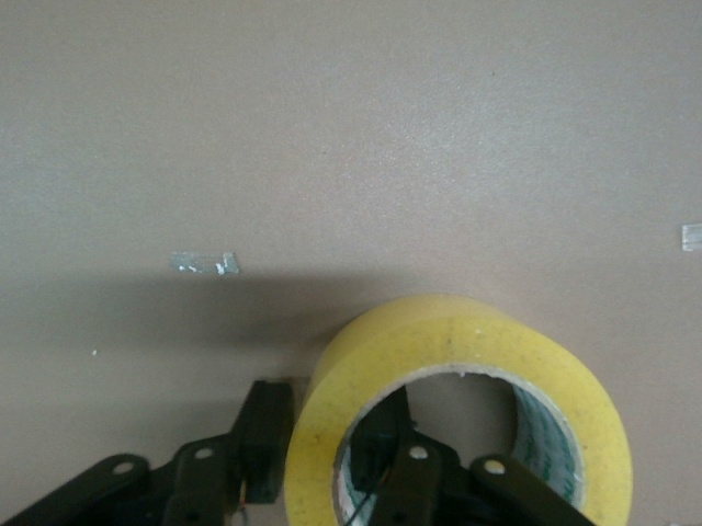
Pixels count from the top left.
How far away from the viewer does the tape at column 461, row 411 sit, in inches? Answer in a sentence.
The depth of the tape at column 461, row 411 is 6.9 in.
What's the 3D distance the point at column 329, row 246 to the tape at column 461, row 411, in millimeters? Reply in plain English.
Straight-line distance, the point at column 329, row 246 to the tape at column 461, row 411: 87 mm.
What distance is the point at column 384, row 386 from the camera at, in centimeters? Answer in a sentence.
The point at column 384, row 386 is at a depth of 12.1 cm.
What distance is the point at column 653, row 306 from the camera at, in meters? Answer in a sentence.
The distance between the lens and the point at column 653, row 306 is 0.172 m.
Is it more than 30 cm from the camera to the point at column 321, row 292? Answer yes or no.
No
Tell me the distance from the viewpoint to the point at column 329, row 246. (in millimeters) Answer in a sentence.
The camera is separated from the point at column 329, row 246 by 170 mm.
